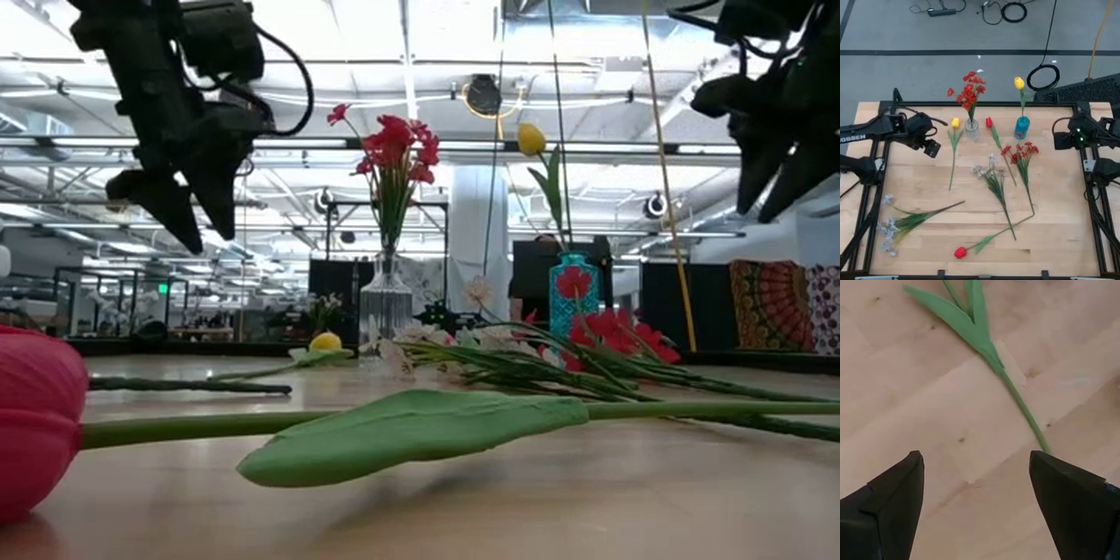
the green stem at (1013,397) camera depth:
23.0 cm
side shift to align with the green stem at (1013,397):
Right 4.5 cm
